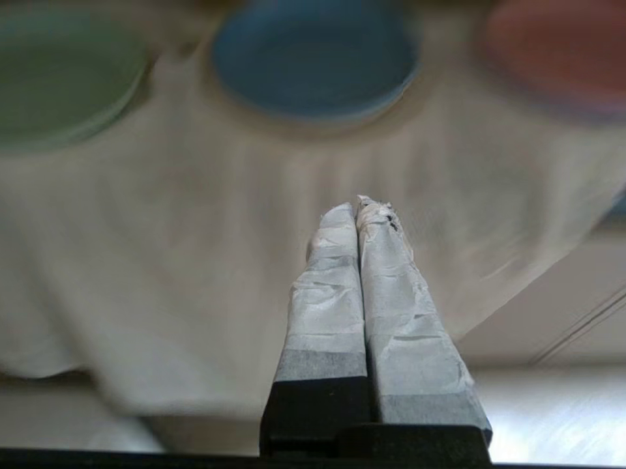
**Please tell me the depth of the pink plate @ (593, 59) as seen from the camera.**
16.7 in

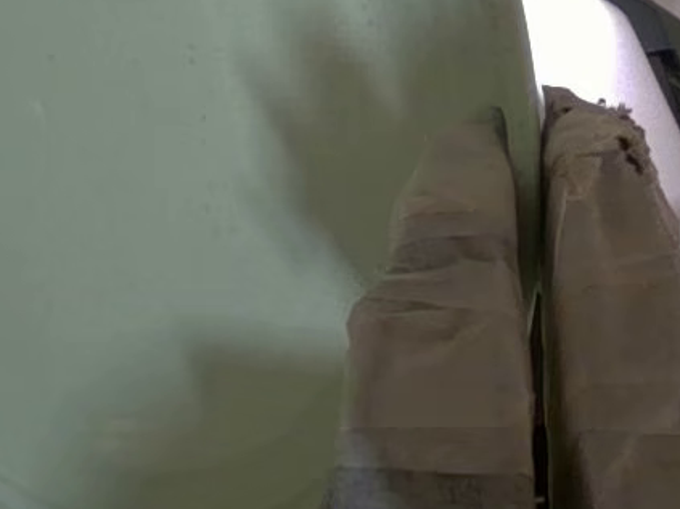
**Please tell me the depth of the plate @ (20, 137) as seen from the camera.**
8.2 in

